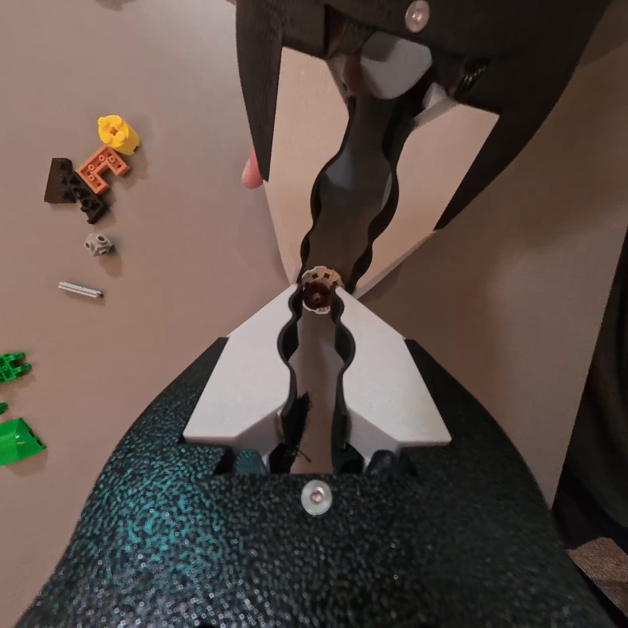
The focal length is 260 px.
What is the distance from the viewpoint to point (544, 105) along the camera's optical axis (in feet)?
0.259

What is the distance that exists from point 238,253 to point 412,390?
4.98 inches

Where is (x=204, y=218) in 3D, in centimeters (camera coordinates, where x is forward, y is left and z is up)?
(15.7, 6.6, 5.7)

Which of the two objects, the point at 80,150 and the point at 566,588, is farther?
the point at 80,150

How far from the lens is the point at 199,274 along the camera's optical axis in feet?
0.529

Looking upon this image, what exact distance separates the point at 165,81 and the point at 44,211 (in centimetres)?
10.4

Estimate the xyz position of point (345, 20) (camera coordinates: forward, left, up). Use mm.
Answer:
(71, -9, 79)

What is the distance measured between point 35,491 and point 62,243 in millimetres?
166

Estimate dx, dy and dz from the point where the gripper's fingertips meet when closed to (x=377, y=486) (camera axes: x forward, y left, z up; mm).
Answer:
(-101, -12, -49)

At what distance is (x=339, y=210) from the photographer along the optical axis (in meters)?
0.157

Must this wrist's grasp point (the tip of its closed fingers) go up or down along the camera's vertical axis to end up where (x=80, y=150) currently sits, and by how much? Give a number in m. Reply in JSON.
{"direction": "up", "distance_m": 0.079}

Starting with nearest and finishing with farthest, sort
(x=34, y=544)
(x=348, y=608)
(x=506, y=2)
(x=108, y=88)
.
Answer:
1. (x=348, y=608)
2. (x=506, y=2)
3. (x=108, y=88)
4. (x=34, y=544)

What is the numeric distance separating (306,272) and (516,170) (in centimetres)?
13.7

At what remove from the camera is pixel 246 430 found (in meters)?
0.065

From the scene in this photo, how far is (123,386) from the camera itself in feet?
0.553

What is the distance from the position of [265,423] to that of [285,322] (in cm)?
4.4

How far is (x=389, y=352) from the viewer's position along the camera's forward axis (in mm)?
89

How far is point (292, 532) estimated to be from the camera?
1.78 inches

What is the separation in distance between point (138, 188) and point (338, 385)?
165mm

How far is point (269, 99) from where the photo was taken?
0.087 meters

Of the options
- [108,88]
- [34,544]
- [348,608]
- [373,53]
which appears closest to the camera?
[348,608]

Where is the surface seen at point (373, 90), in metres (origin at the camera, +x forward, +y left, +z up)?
(0.104, -0.023, 0.088)

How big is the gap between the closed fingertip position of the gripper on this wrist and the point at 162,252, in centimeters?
9.5

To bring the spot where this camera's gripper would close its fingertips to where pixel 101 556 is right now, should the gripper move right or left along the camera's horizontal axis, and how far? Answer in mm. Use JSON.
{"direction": "left", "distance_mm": 37}

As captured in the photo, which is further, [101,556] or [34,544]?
[34,544]

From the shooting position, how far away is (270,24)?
75 millimetres

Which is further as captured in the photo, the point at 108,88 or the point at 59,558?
the point at 59,558
